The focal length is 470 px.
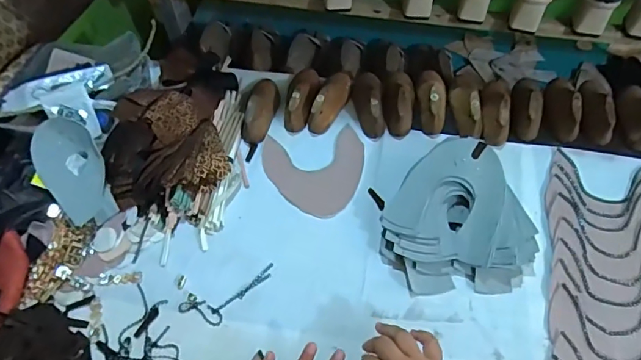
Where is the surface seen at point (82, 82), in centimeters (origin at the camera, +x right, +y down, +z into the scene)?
(-39.7, -16.2, 78.7)

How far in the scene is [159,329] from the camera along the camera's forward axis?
626mm

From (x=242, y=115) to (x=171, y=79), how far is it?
6.58 inches

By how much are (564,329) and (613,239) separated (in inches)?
6.56

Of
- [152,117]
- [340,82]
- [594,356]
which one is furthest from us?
[340,82]

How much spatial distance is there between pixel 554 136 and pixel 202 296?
608 mm

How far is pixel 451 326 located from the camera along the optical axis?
0.620m

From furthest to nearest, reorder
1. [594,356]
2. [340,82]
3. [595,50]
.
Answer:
[595,50], [340,82], [594,356]

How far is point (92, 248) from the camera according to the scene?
0.683 meters

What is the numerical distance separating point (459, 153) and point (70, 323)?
58.1 cm

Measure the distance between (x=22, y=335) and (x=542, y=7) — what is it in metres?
0.873

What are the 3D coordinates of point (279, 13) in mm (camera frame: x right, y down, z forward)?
(-102, -418, 1187)

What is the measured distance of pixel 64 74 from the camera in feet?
2.610

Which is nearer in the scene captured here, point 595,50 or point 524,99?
point 524,99

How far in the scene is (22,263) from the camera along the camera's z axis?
65.4 cm

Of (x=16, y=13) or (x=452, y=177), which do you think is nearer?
(x=452, y=177)

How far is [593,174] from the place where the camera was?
0.744m

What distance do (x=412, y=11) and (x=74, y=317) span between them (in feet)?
2.243

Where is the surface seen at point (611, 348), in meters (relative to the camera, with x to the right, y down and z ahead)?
(0.368, 0.214, 0.598)

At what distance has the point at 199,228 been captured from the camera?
0.701 meters

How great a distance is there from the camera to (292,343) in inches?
24.12

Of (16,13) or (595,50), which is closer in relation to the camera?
(16,13)

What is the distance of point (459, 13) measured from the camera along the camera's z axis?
0.780m
